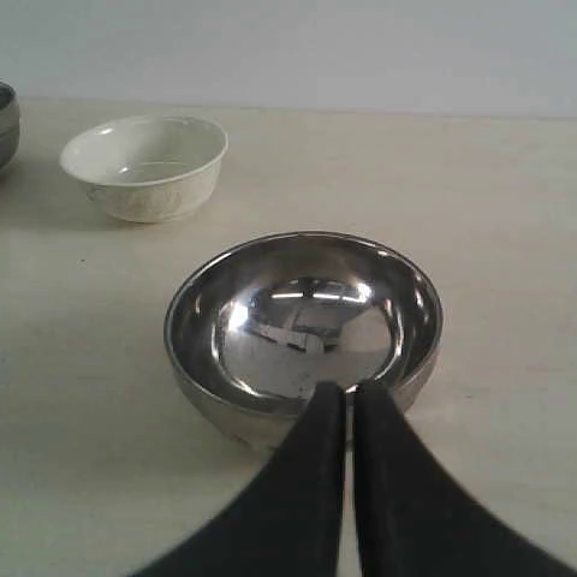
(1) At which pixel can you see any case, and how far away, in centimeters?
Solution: I can't find the case in this picture.
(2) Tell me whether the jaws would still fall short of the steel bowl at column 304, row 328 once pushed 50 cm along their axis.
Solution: no
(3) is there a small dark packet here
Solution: no
